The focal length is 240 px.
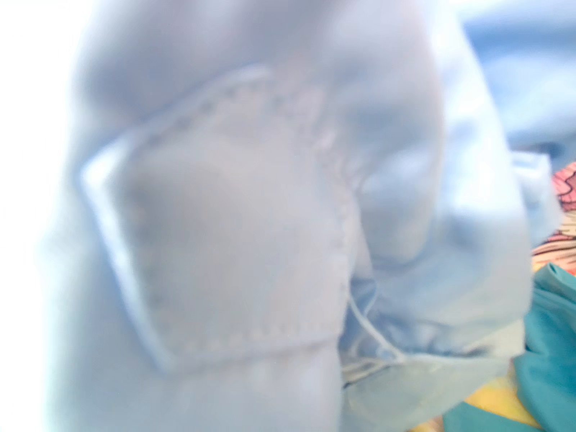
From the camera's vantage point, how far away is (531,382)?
0.648 ft

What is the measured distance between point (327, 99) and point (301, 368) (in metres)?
0.066

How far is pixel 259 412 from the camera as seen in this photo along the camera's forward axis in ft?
0.198

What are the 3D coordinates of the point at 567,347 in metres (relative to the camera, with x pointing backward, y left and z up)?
(-0.209, -0.239, -0.105)

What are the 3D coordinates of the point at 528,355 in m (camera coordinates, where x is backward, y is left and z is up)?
(-0.212, -0.210, -0.114)

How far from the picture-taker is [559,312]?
0.214 metres

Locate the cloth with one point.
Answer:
[241, 224]

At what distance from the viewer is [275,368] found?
6.5cm

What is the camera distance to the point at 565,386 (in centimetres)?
19.2

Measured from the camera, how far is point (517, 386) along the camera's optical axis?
0.676ft

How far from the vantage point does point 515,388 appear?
0.708ft

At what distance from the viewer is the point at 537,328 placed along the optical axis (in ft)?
0.742

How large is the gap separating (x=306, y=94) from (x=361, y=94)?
0.012m

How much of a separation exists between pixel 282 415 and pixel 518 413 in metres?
0.261
